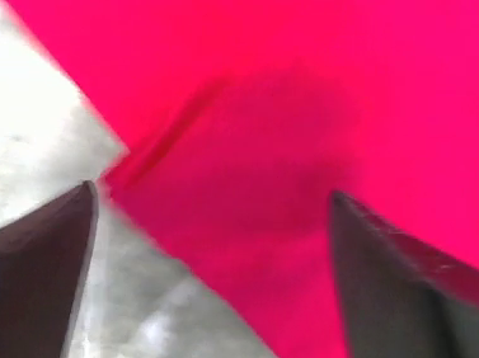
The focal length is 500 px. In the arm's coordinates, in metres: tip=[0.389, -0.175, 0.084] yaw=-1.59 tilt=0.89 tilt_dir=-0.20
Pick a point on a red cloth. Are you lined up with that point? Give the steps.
Red cloth: at (386, 17)
Spot straight below the gripper: (184, 180)
Error right in the image: about 0.090 m
Error up in the image: about 0.074 m
Image right, in the arm's axes = (cos(yaw), sin(yaw)) = (cos(-1.59), sin(-1.59)) = (-0.019, -1.000)
Image up, in the arm's axes = (-sin(yaw), cos(yaw)) = (1.000, -0.019)
Move = error right * image right + error up * image up = 0.090 * (-0.019, -1.000) + 0.074 * (1.000, -0.019) = (0.072, -0.091) m
New position = tip + move = (0.389, -0.175) + (0.072, -0.091) = (0.461, -0.266) m
Distance to move = sqrt(0.072^2 + (-0.091)^2) = 0.116 m
Lined up (within 0.02 m)? 0.116 >= 0.02, so no
